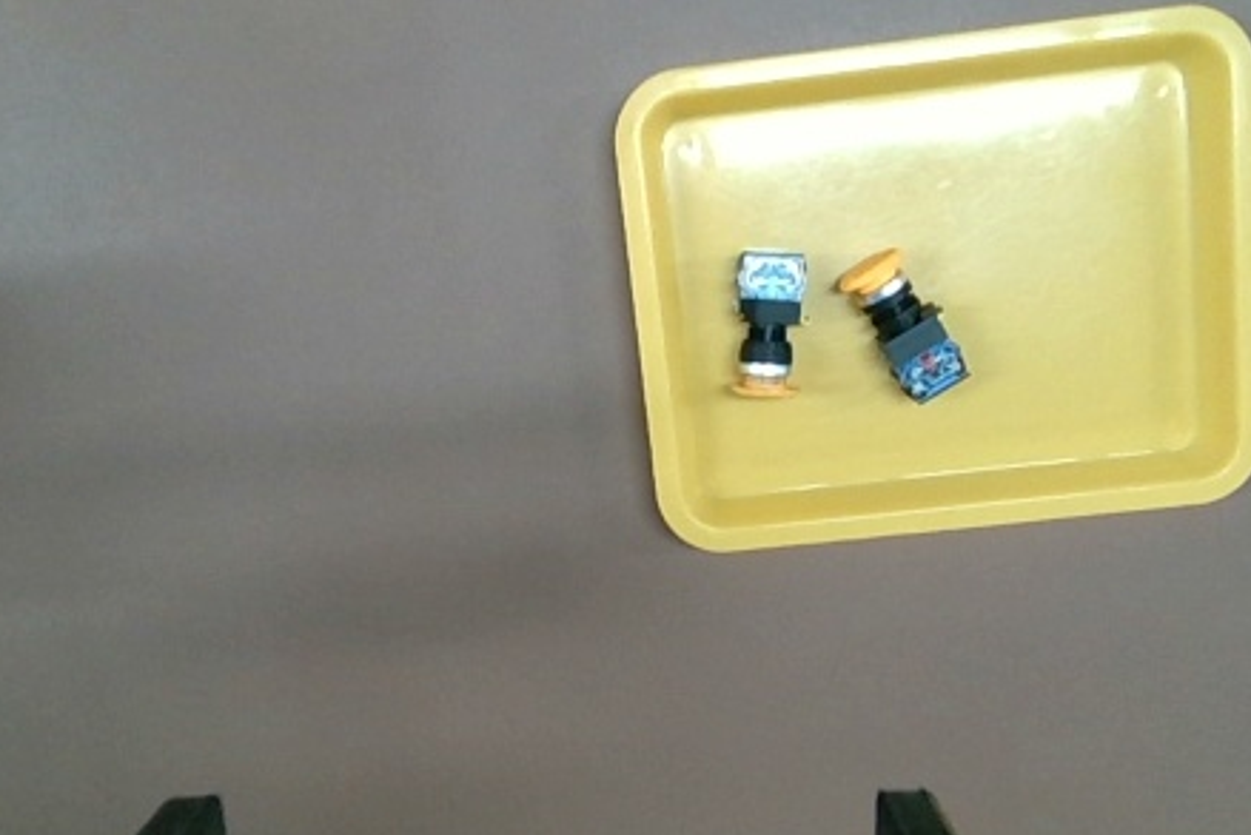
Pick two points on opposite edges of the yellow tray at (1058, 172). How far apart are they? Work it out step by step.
Actual size ≈ 26.3 cm
Edges: (928, 42), (979, 523)
Size in pixels = √((979 - 928)² + (523 - 42)²) = 484 px
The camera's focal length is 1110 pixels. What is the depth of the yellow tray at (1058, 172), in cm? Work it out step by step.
Depth = focal length × actual size / size in pixels = 1110 × 26.3 / 484 = 60.3 cm
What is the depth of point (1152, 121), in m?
0.598
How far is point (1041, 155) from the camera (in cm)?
60.4
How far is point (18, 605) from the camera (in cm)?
68.0
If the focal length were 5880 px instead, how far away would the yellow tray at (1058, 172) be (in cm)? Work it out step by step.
Depth = focal length × actual size / size in pixels = 5880 × 26.3 / 484 = 319.5 cm
